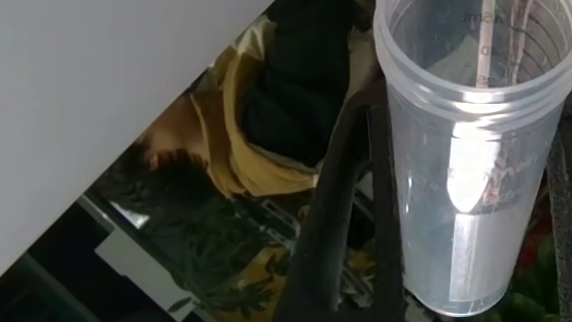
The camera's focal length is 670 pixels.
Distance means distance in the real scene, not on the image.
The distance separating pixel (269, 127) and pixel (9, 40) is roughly 26.6in.
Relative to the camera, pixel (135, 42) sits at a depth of 23.3in.
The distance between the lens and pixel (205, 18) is 26.1in.
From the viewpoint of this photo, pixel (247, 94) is 44.0in away.
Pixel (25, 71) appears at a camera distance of 19.7in.
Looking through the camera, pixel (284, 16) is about 41.5in away.
